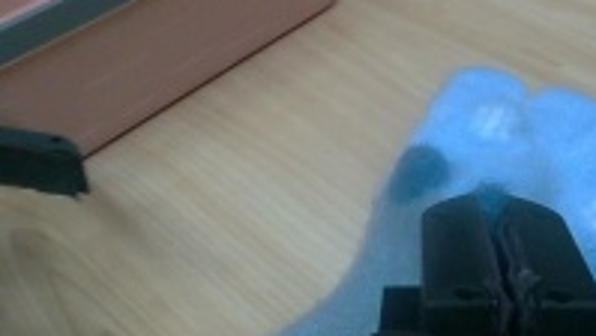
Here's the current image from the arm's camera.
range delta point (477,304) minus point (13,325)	-0.243 m
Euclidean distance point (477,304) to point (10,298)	0.300 m
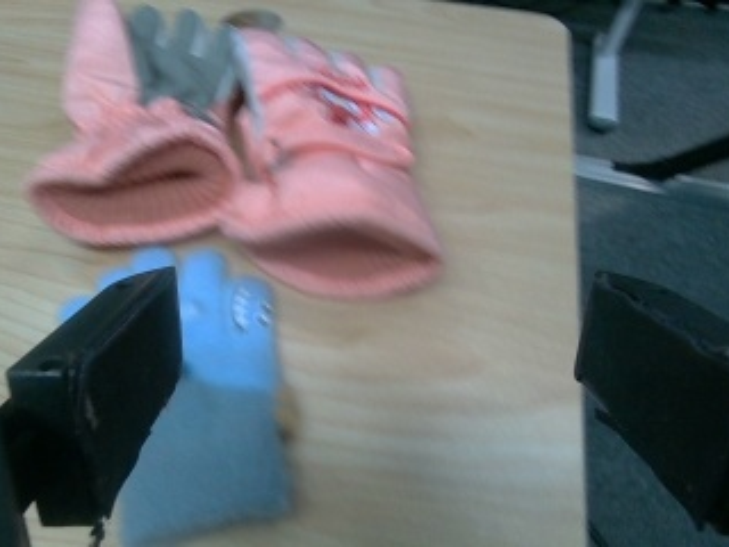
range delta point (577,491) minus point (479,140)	-0.128 m
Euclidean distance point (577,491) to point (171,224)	0.206 m
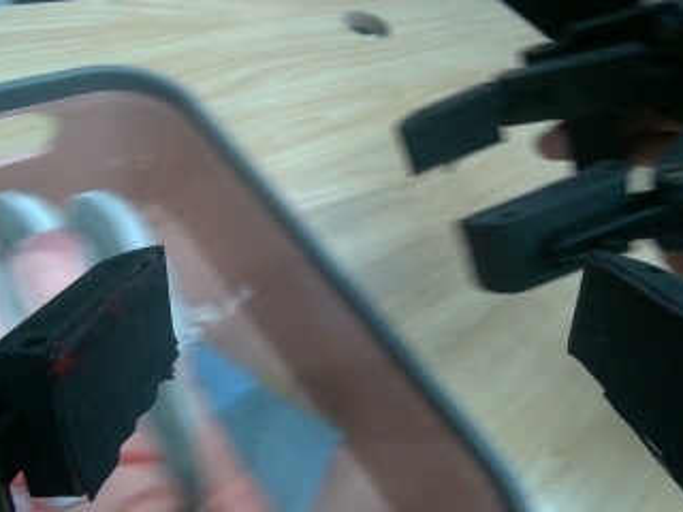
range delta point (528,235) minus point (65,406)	0.050 m
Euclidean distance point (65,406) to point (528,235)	0.098 m
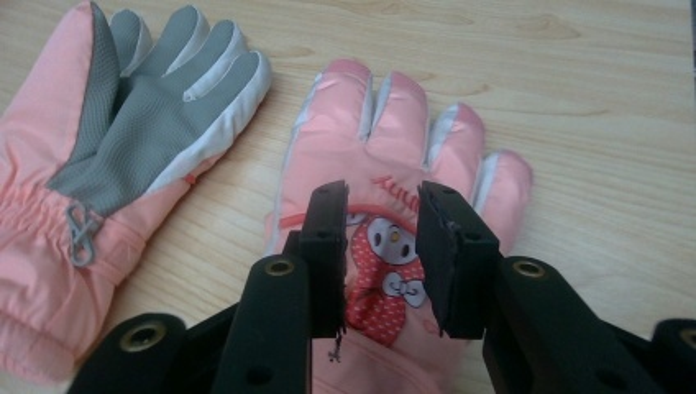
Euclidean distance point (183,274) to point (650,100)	0.267 m
